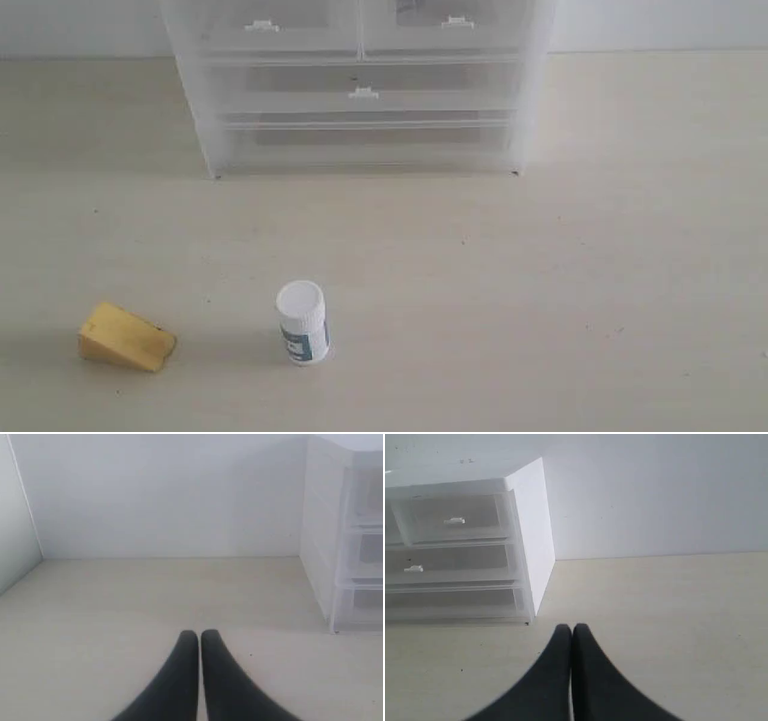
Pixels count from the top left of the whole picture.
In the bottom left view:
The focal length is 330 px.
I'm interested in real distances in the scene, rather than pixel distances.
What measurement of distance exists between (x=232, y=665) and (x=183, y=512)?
58.6cm

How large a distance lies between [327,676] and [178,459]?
0.44 meters

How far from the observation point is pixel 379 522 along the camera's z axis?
39.4 centimetres

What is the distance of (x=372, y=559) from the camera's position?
16.51 inches

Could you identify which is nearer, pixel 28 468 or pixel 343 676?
pixel 343 676

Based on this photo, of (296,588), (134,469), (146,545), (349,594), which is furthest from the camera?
(146,545)

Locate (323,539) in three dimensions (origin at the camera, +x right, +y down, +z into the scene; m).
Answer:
(0.194, -0.056, 0.480)

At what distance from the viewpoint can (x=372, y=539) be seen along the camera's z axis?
404mm

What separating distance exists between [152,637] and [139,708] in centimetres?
39.9

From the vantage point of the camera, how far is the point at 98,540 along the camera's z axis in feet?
2.33

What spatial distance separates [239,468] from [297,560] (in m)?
0.21

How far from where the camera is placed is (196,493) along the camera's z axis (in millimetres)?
633

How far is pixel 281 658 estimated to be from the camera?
409 mm

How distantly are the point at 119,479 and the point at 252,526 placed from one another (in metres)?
0.28

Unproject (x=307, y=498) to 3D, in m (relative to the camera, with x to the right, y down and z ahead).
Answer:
(0.205, -0.140, 0.579)

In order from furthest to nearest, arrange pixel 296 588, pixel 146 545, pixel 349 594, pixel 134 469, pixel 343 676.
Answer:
pixel 146 545, pixel 134 469, pixel 296 588, pixel 349 594, pixel 343 676

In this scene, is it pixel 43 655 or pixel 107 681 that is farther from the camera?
pixel 43 655

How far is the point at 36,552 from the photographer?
0.73m

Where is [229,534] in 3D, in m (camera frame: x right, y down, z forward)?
(0.078, -0.087, 0.666)

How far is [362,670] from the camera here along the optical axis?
1.252 feet

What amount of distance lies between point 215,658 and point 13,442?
2.302ft

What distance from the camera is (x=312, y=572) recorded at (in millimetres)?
552
